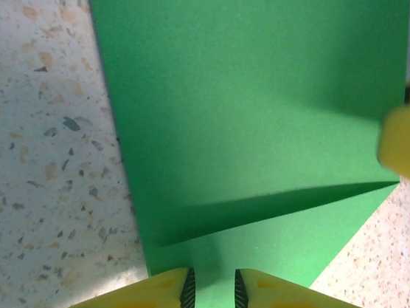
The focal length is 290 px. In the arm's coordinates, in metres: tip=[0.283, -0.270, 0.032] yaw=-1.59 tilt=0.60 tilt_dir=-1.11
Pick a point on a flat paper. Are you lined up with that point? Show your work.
Flat paper: at (255, 110)
Spot straight below the gripper: (188, 256)
Error right in the picture ≈ 0.029 m
Error up in the picture ≈ 0.055 m
Picture right, in the arm's axes = (cos(yaw), sin(yaw)) = (cos(-1.59), sin(-1.59)) = (-0.019, -1.000)
Picture up, in the arm's axes = (-sin(yaw), cos(yaw)) = (1.000, -0.019)
Move = error right × picture right + error up × picture up = 0.029 × (-0.019, -1.000) + 0.055 × (1.000, -0.019) = (0.054, -0.030) m
Goal = tip + move = (0.283, -0.270) + (0.054, -0.030) = (0.337, -0.300) m
Distance to move = √(0.054² + (-0.030)²) = 0.062 m
Lined up (within 0.02 m)? 0.062 ≥ 0.02, so no
